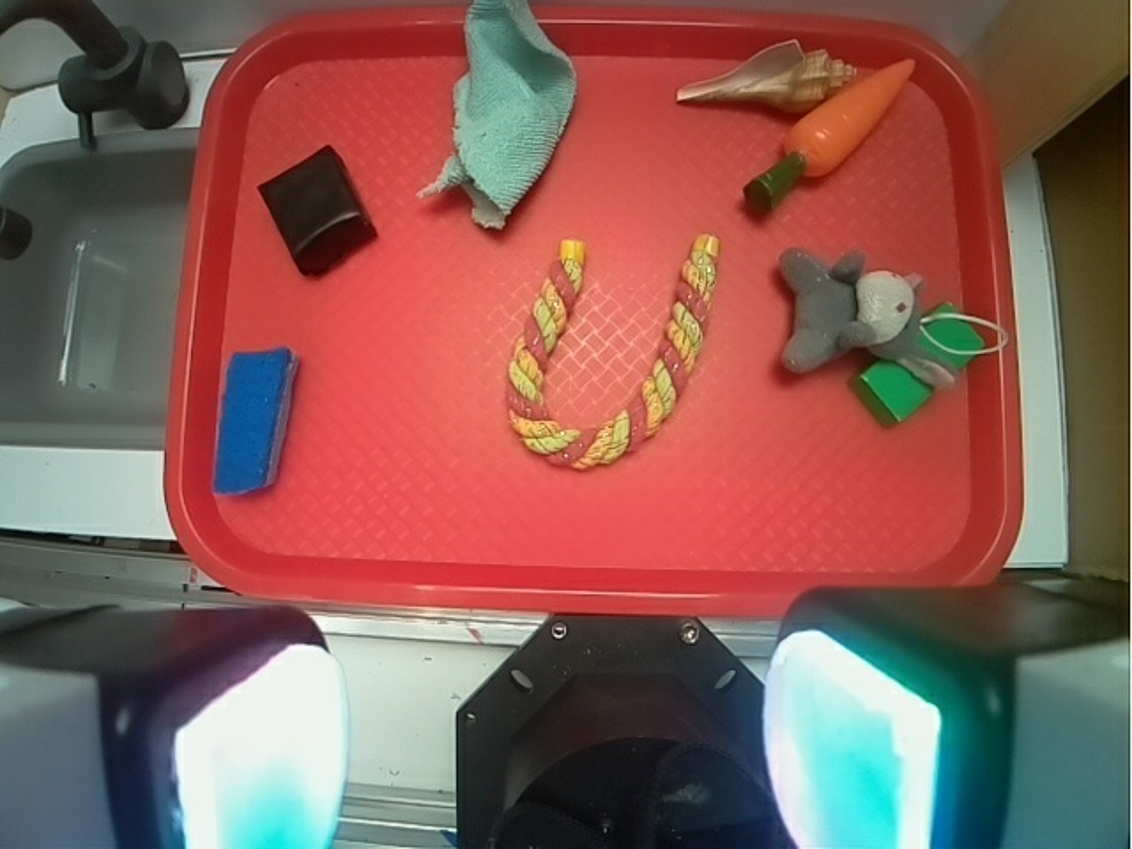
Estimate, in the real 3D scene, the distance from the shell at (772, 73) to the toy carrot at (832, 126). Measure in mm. Roughly 41 millimeters.
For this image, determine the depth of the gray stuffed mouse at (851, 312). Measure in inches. Around 10.2 inches.
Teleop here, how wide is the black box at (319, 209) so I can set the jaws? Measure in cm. Approximately 4.0 centimeters.
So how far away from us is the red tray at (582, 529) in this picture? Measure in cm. 27.4 centimeters or so.
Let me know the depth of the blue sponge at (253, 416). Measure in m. Roughly 0.271 meters from the viewpoint.
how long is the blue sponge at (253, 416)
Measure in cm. I'd put the blue sponge at (253, 416) at 6.7 centimeters.
